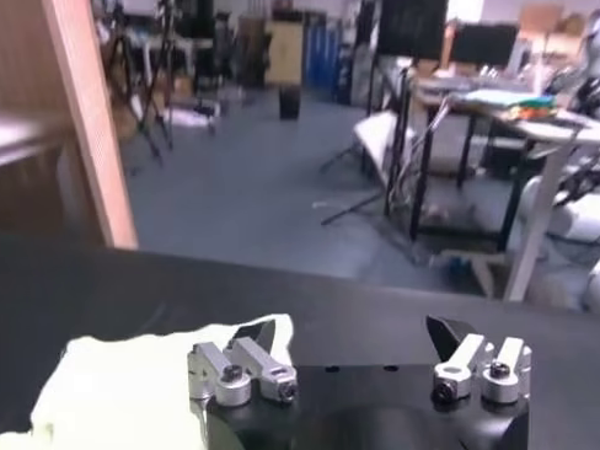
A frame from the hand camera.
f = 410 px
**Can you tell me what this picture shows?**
A robot gripper's two metal-jointed fingers are over a black tabletop with a pale cloth on it, with a cluttered workshop or lab with a blue-grey floor behind.

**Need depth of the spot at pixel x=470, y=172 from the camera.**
3.3 metres.

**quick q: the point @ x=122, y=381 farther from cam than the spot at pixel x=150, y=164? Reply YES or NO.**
NO.

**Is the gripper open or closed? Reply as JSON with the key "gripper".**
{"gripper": "open"}

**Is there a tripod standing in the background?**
Yes, there are dark tripods standing on the floor at the back left.

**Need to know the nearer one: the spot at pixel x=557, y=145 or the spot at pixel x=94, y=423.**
The spot at pixel x=94, y=423.

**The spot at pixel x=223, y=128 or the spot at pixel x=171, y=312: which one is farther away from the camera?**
The spot at pixel x=223, y=128.

